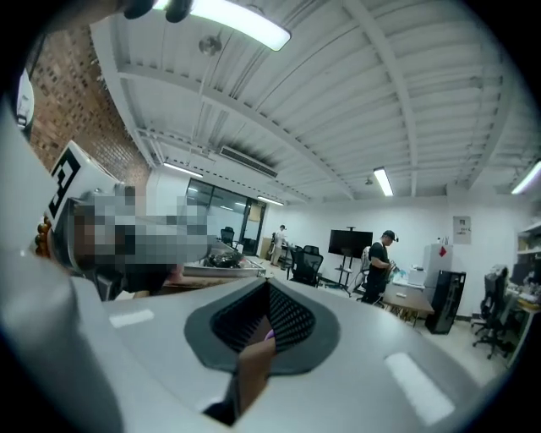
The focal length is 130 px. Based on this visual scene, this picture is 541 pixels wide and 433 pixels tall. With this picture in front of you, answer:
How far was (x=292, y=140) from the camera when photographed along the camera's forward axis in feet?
7.613
